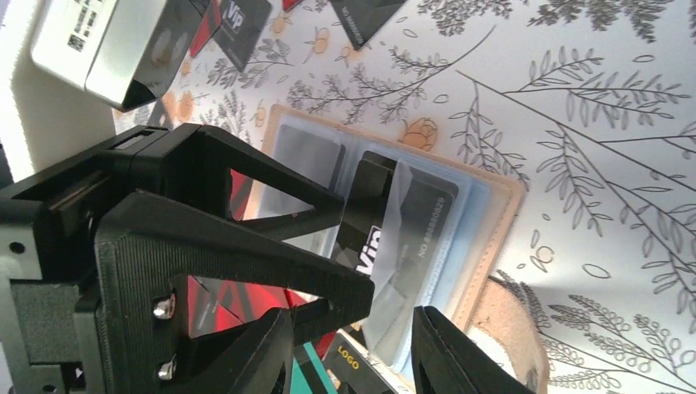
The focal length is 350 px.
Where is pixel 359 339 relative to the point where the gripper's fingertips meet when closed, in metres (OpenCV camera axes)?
(0.003, 0.035, 0.080)

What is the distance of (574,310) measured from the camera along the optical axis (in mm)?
125

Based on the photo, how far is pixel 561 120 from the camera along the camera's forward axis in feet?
0.42

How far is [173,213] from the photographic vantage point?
0.300ft

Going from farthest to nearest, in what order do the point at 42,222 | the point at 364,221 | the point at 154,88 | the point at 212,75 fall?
the point at 212,75, the point at 364,221, the point at 154,88, the point at 42,222

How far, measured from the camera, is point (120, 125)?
1.435 feet

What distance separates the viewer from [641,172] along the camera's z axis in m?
0.11

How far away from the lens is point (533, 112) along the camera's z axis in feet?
0.44

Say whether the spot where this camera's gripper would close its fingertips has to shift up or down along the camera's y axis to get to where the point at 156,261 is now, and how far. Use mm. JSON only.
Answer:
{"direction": "up", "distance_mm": 19}

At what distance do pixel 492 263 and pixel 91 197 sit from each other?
0.14m

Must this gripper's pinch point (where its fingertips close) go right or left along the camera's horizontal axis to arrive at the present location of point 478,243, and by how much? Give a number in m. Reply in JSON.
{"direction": "right", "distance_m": 0.050}

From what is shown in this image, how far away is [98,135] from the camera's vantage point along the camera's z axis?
5.19 inches

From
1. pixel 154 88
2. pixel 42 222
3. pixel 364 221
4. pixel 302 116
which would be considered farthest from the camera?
pixel 302 116

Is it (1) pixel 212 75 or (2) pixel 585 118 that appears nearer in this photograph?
(2) pixel 585 118

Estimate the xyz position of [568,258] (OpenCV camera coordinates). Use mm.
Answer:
(79, 21, 126)

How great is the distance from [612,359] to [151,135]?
0.632 feet

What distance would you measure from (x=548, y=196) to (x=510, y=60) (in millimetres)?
56

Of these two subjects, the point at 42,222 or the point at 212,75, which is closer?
the point at 42,222

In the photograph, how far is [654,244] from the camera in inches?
4.37

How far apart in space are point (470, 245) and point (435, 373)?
0.257 feet

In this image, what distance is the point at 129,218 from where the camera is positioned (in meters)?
0.08

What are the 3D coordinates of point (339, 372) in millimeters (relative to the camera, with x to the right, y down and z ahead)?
(-6, 96, 195)

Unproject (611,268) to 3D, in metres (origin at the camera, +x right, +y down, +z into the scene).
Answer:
(0.088, 0.023, 0.118)

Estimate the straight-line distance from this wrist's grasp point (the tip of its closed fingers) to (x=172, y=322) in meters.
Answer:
0.05

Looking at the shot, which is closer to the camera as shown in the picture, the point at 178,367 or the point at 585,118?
the point at 178,367

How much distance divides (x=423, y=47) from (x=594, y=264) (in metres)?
0.12

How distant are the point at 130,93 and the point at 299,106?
12.8 centimetres
